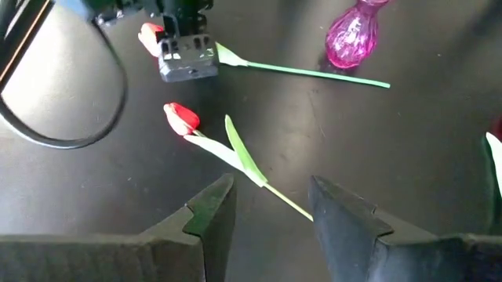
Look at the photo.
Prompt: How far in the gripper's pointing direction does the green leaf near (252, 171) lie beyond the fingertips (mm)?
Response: The green leaf near (252, 171) is 176 mm ahead.

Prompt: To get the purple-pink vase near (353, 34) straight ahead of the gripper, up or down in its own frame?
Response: Move up.

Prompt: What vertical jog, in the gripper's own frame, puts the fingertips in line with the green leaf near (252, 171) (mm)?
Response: Move the gripper 79 mm down.

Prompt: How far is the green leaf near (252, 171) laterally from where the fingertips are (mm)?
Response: Should be 11 mm left.

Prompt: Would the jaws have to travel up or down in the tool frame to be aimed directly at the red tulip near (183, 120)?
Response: The gripper should go down.

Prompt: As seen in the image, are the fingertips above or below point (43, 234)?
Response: The fingertips appear above point (43, 234) in the image.

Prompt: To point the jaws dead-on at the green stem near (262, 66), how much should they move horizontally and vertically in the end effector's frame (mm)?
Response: Go 2 mm right and 36 mm up.

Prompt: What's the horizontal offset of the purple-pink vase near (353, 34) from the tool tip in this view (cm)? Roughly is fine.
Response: Probably 11 cm right.

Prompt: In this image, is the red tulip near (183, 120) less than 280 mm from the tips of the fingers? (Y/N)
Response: Y

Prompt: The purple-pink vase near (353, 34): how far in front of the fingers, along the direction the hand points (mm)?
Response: About 224 mm.

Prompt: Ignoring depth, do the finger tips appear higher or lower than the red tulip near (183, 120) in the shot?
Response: The finger tips are lower in the shot.

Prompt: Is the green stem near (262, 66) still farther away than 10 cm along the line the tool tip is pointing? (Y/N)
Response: Y

